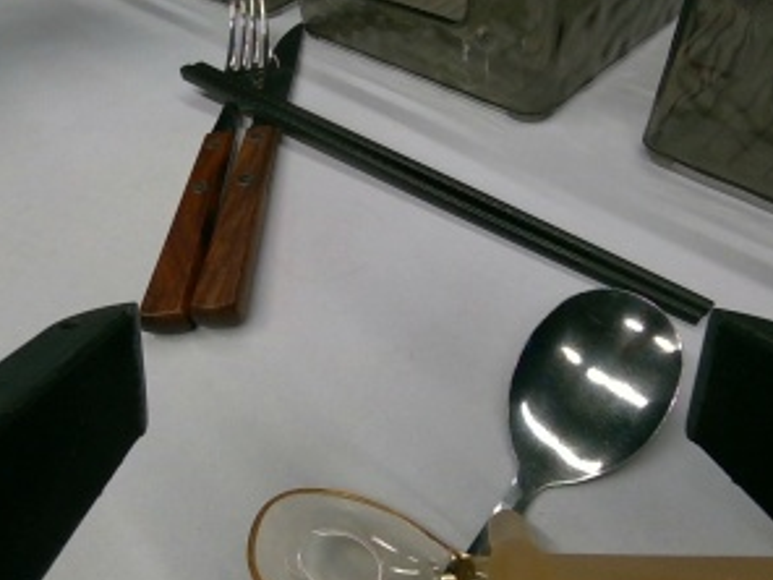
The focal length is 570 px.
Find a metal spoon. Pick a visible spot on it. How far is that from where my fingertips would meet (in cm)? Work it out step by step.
Where the fingertips would meet: pixel (402, 313), depth ≈ 11.2 cm
Metal spoon: pixel (594, 387), depth ≈ 13.6 cm
Forward = object depth - fingertip depth = 13.6 - 11.2 = 2.4 cm
Right of the fingertips ≈ 4.8 cm
Down from the fingertips ≈ 1.9 cm
Straight-line distance = sqrt(forward^2 + right^2 + down^2) = sqrt(2.4^2 + 4.8^2 + 1.9^2) = 5.7 cm
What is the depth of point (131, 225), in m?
0.22
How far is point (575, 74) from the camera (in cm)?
22.3
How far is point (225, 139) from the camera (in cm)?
22.9
